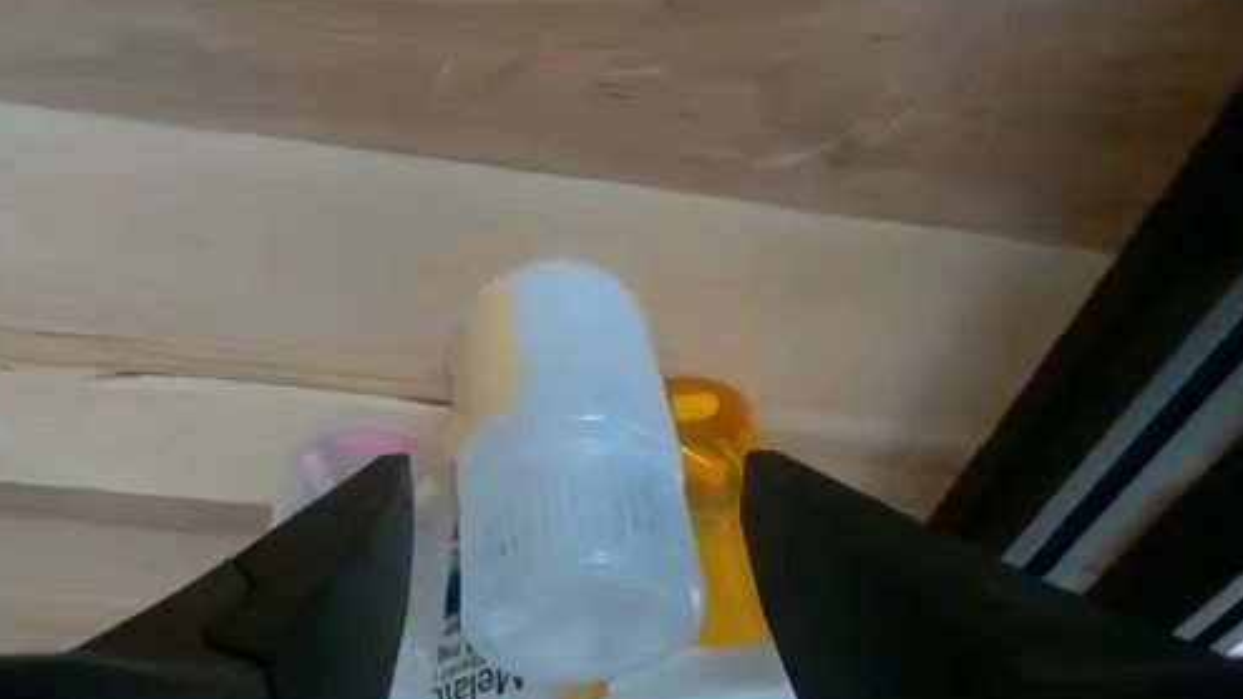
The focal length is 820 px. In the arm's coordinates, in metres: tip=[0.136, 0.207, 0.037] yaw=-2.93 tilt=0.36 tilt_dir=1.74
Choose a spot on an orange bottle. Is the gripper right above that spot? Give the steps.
Orange bottle: at (715, 426)
Going straight down, the gripper lands at: (595, 481)
Error right in the image ≈ 0.026 m
Error up in the image ≈ -0.027 m (measured in the arm's xy plane; from this camera angle, the point appears above the landing spot)
Image right, in the arm's axes = (cos(yaw), sin(yaw)) = (cos(-2.93), sin(-2.93)) = (-0.978, -0.210)
Image up, in the arm's axes = (-sin(yaw), cos(yaw)) = (0.210, -0.978)
Move = error right × image right + error up × image up = 0.026 × (-0.978, -0.210) + (-0.027) × (0.210, -0.978) = (-0.031, 0.021) m
New position = tip + move = (0.136, 0.207) + (-0.031, 0.021) = (0.105, 0.228) m
Distance to move = √((-0.031)² + 0.021²) = 0.037 m
Lined up (within 0.02 m)? 0.037 ≥ 0.02, so no
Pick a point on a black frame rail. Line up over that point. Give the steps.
Black frame rail: at (1178, 370)
Going straight down, the gripper lands at: (595, 481)
Error right in the image ≈ 0.100 m
Error up in the image ≈ -0.007 m (measured in the arm's xy plane; from this camera angle, the point appears above the landing spot)
Image right, in the arm's axes = (cos(yaw), sin(yaw)) = (cos(-2.93), sin(-2.93)) = (-0.978, -0.210)
Image up, in the arm's axes = (-sin(yaw), cos(yaw)) = (0.210, -0.978)
Move = error right × image right + error up × image up = 0.100 × (-0.978, -0.210) + (-0.007) × (0.210, -0.978) = (-0.099, -0.014) m
New position = tip + move = (0.136, 0.207) + (-0.099, -0.014) = (0.037, 0.193) m
Distance to move = √((-0.099)² + (-0.014)²) = 0.100 m
Already lined up (within 0.02 m)? 0.100 ≥ 0.02, so no
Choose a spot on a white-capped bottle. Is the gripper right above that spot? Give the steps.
White-capped bottle: at (559, 496)
Going straight down, the gripper lands at: (595, 481)
Error right in the image ≈ -0.005 m
Error up in the image ≈ 0.001 m
Image right, in the arm's axes = (cos(yaw), sin(yaw)) = (cos(-2.93), sin(-2.93)) = (-0.978, -0.210)
Image up, in the arm's axes = (-sin(yaw), cos(yaw)) = (0.210, -0.978)
Move = error right × image right + error up × image up = -0.005 × (-0.978, -0.210) + 0.001 × (0.210, -0.978) = (0.005, 0.000) m
New position = tip + move = (0.136, 0.207) + (0.005, 0.000) = (0.141, 0.207) m
Distance to move = √(0.005² + 0.000²) = 0.005 m
Lined up (within 0.02 m)? 0.005 < 0.02, so yes
